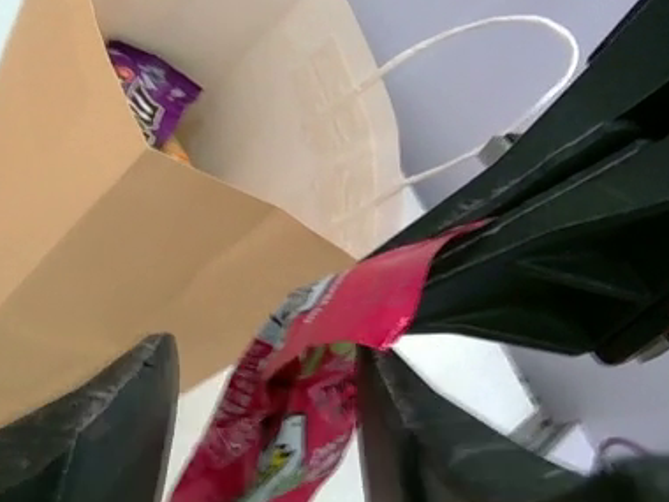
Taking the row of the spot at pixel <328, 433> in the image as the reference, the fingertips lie above it.
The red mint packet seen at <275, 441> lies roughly 2.0cm from the fingertips.
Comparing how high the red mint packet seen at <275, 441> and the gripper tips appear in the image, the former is lower.
